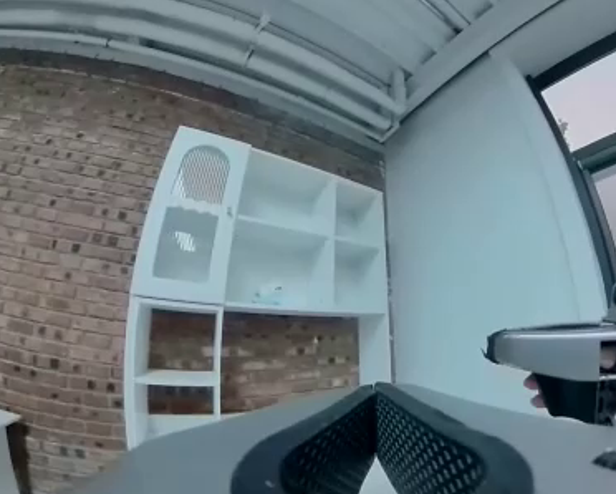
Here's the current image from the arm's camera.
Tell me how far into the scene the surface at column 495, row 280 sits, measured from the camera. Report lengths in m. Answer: 0.886 m
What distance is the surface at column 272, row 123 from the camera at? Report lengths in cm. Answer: 155.4 cm
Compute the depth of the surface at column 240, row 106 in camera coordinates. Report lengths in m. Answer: 1.498 m
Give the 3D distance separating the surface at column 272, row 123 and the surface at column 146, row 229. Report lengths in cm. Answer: 106.9 cm
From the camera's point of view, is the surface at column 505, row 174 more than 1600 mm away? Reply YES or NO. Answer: NO
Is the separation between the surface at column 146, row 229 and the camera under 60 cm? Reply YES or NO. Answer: NO
